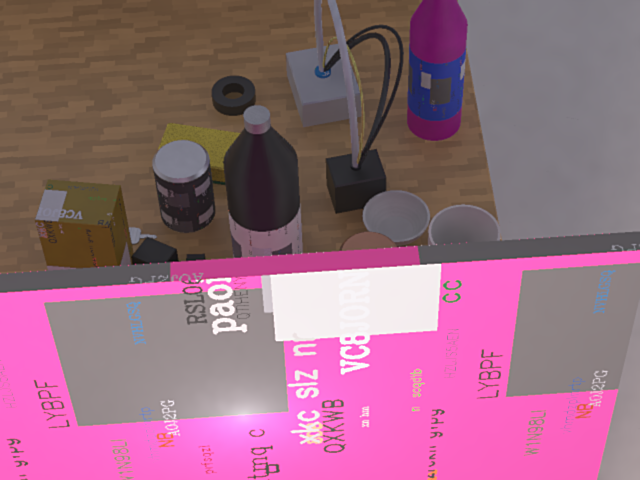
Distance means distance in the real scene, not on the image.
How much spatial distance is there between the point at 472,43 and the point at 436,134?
137.7 cm

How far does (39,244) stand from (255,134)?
43.3 cm

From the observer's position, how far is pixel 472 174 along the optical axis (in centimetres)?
205.2

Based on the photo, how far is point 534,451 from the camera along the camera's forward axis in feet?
4.77

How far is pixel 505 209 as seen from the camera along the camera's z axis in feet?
10.18

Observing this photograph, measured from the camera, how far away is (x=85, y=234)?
182.0 cm

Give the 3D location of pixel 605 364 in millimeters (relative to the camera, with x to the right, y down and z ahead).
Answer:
(256, 112, 1344)

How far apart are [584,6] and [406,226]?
1658 mm

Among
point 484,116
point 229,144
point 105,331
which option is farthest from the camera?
point 484,116

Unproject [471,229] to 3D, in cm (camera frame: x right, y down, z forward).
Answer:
(19.4, -1.3, 191.7)

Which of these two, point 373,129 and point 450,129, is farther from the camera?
point 450,129

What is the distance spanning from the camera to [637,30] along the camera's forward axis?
11.248 feet

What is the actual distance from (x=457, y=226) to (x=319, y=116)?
302 mm

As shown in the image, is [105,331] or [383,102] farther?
[383,102]

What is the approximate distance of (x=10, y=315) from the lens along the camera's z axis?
1.23 metres

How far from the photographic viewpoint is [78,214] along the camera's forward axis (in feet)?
5.95

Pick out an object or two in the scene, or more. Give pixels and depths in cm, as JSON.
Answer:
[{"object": "can", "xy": [184, 186], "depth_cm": 192.1}]

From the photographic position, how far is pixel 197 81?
7.146ft
